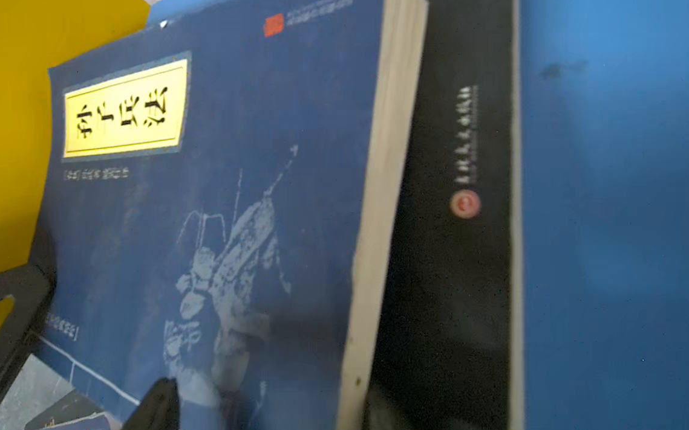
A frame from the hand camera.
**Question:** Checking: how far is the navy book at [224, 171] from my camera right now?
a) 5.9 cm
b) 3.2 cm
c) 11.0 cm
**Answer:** c)

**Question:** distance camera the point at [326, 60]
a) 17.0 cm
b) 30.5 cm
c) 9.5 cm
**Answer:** c)

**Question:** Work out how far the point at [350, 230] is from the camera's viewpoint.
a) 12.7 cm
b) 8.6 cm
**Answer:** b)

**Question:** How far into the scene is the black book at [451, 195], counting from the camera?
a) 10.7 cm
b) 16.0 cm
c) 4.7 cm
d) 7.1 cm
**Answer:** a)

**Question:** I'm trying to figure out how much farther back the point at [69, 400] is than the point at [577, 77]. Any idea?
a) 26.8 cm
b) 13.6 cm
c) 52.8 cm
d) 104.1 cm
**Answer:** a)

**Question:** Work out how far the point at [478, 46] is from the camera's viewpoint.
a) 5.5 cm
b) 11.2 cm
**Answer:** b)

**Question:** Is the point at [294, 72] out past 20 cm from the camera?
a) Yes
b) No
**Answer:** b)

